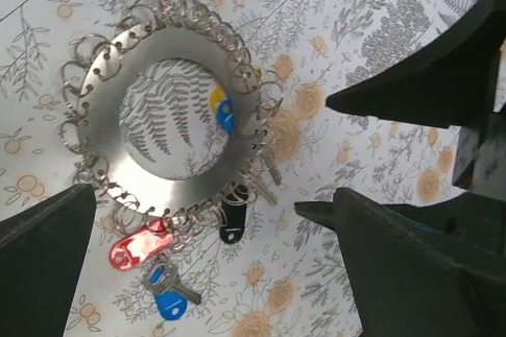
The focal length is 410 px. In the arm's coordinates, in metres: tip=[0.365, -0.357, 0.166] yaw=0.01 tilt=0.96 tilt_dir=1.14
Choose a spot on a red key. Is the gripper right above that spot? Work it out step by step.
Red key: at (144, 244)
Going straight down, the gripper lands at: (103, 166)
Offset right in the image ≈ 0.029 m
Offset up in the image ≈ -0.056 m
Image right, in the arm's axes = (cos(yaw), sin(yaw)) = (cos(0.01), sin(0.01)) = (1.000, 0.010)
Image up, in the arm's axes = (-sin(yaw), cos(yaw)) = (-0.010, 1.000)
Move = offset right * image right + offset up * image up = 0.029 * (1.000, 0.010) + (-0.056) * (-0.010, 1.000) = (0.030, -0.056) m
Goal = tip + move = (0.365, -0.357) + (0.030, -0.056) = (0.395, -0.413) m
Length of the move = sqrt(0.030^2 + (-0.056)^2) = 0.064 m
Lined up (within 0.02 m)? 0.064 >= 0.02, so no
